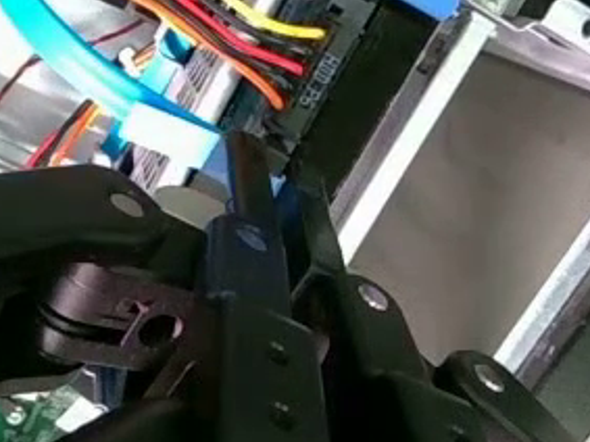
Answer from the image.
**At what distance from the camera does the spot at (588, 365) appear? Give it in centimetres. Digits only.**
17.9

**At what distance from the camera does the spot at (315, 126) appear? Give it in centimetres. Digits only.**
17.0

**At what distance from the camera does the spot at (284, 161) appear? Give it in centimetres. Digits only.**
16.4

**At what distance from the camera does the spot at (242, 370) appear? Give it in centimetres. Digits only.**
8.7

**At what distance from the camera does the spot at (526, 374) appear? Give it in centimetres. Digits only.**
18.2

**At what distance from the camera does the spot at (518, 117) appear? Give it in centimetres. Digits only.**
25.6

